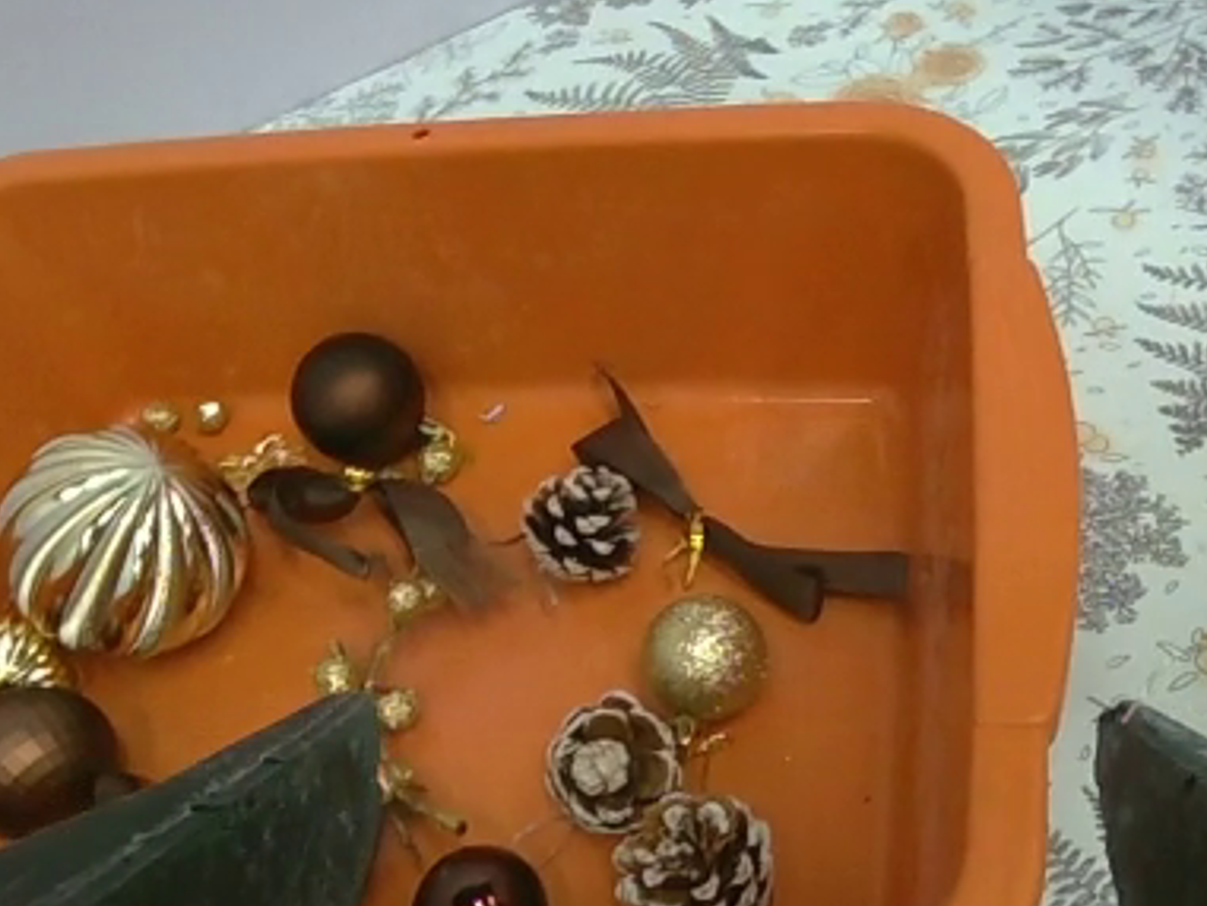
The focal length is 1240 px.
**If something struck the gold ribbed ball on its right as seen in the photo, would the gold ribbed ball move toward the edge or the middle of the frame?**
The edge

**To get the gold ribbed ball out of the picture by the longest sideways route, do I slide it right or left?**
Right

